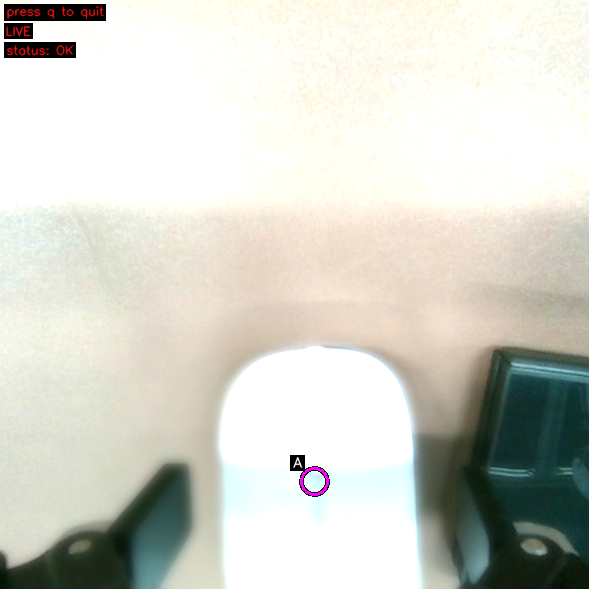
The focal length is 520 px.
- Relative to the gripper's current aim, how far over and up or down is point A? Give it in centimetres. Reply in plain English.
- The move is 0.1 cm to the left and 1.5 cm up.
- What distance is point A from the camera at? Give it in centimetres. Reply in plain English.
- It's roughly 14.5 cm from the lens.
